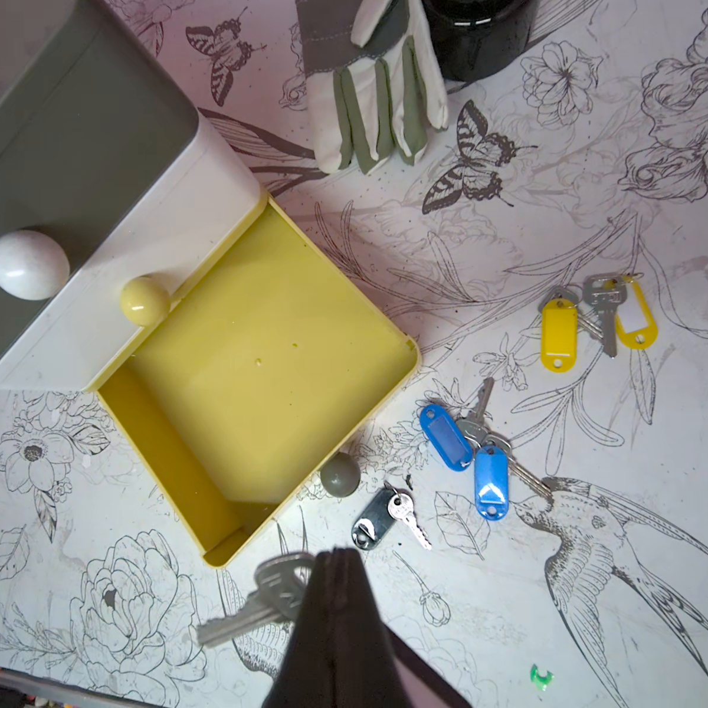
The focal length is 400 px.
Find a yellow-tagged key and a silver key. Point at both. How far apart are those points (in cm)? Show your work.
Yellow-tagged key: at (560, 305), depth ≈ 28.2 cm
Silver key: at (473, 423), depth ≈ 29.1 cm
Gap in the image plane ≈ 9.9 cm
Depth gap = 29.1 - 28.2 = 0.9 cm
Distance = sqrt(gap in the image plane^2 + depth gap^2) = sqrt(9.9^2 + 0.9^2) = 9.9 cm
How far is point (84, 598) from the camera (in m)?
0.362
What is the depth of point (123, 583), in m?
0.354
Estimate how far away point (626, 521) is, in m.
0.261
